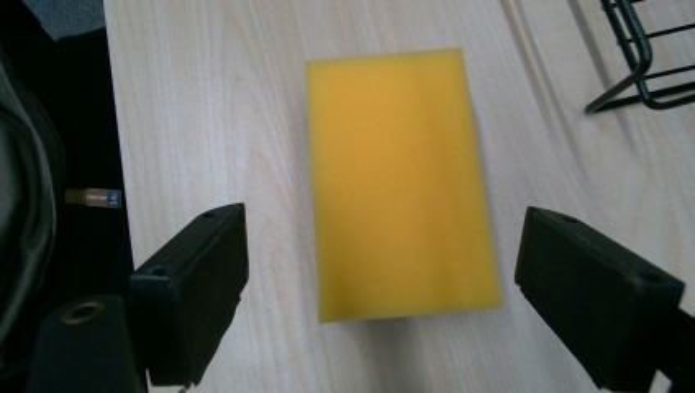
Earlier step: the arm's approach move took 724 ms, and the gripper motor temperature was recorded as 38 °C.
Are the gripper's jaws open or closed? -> Open
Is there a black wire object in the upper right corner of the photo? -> Yes, there is.
So how far away from us is the sponge at <402, 185> in this picture? Answer in centimeters. -> 14.2
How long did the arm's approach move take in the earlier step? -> The arm's approach move took 724 ms.
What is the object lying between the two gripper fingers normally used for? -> Cleaning or wiping surfaces
How far does the camera sit from point <369, 190>? Answer in centimeters. -> 14.2
When you look at this photo, can you tell me which of the two, point <38, 249> or point <163, 154>, is positioned farther away from the camera that took it? -> point <38, 249>
